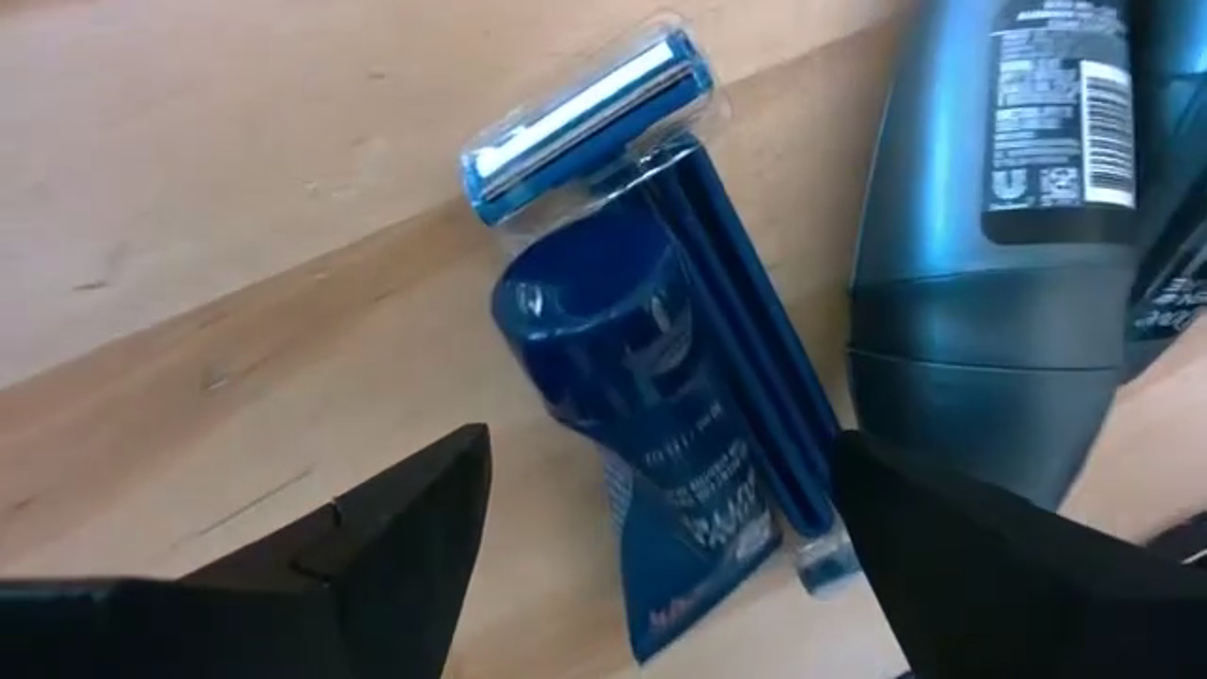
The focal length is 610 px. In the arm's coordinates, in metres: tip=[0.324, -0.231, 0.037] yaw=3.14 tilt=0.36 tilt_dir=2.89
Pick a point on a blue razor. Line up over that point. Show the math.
Blue razor: pixel (755, 359)
Spot straight below the gripper: (665, 452)
Gap right in the image ≈ 0.021 m
Gap up in the image ≈ 0.012 m
Image right, in the arm's axes = (cos(yaw), sin(yaw)) = (cos(3.14), sin(3.14)) = (-1.000, 0.002)
Image up, in the arm's axes = (-sin(yaw), cos(yaw)) = (-0.002, -1.000)
Move = gap right × image right + gap up × image up = 0.021 × (-1.000, 0.002) + 0.012 × (-0.002, -1.000) = (-0.021, -0.012) m
Target = tip + move = (0.324, -0.231) + (-0.021, -0.012) = (0.303, -0.243) m
Length of the move = √((-0.021)² + (-0.012)²) = 0.024 m
Lined up already (within 0.02 m)? 0.024 ≥ 0.02, so no
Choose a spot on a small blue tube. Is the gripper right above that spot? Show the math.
Small blue tube: pixel (642, 415)
Spot straight below the gripper: (665, 452)
Gap right in the image ≈ -0.010 m
Gap up in the image ≈ 0.017 m
Image right, in the arm's axes = (cos(yaw), sin(yaw)) = (cos(3.14), sin(3.14)) = (-1.000, 0.002)
Image up, in the arm's axes = (-sin(yaw), cos(yaw)) = (-0.002, -1.000)
Move = gap right × image right + gap up × image up = -0.010 × (-1.000, 0.002) + 0.017 × (-0.002, -1.000) = (0.010, -0.017) m
Target = tip + move = (0.324, -0.231) + (0.010, -0.017) = (0.334, -0.248) m
Length of the move = √(0.010² + (-0.017)²) = 0.01972 m
Lined up (within 0.02 m)? 0.01972 < 0.02, so yes
